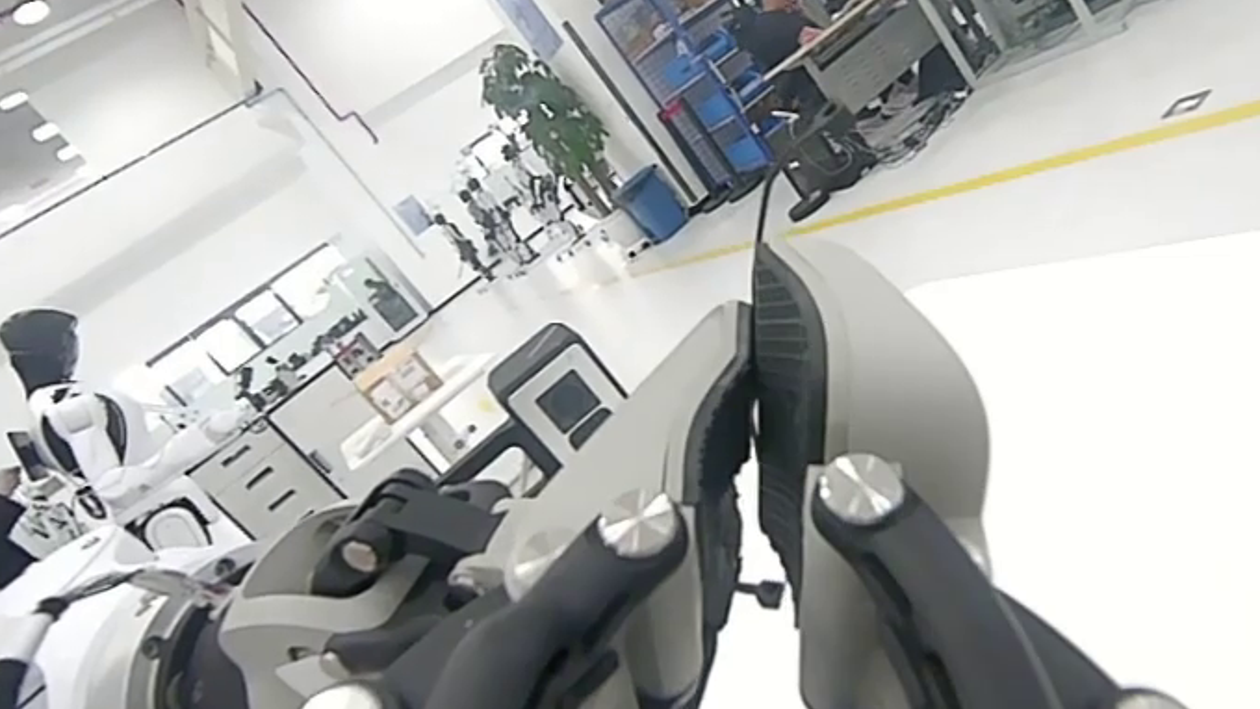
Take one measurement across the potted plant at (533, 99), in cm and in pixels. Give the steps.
Real size ≈ 119.3 cm
Edge pixels: (492, 55), (610, 182)
Size in pixels = √((610 − 492)² + (182 − 55)²) = 173 px
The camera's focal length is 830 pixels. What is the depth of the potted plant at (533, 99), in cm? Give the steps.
Depth = focal length × real size ÷ size in pixels = 830 × 119.3 ÷ 173 = 572.4 cm
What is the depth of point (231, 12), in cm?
632.2
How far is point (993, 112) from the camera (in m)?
3.745
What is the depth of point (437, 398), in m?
2.662
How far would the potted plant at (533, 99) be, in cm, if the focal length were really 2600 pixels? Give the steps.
Depth = focal length × real size ÷ size in pixels = 2600 × 119.3 ÷ 173 = 1792.9 cm
